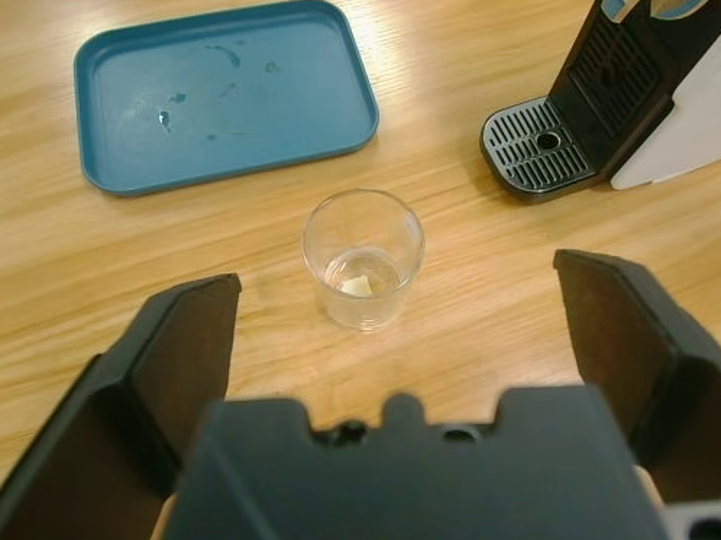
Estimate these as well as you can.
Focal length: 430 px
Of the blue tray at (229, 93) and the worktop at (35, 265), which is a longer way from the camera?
the blue tray

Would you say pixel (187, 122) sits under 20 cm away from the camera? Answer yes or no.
no

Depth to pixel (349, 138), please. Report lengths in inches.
14.9 in

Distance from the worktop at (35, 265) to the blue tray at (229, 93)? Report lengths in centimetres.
20.6 cm

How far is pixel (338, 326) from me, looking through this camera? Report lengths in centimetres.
31.8 cm

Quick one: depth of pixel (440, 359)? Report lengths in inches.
12.1 in

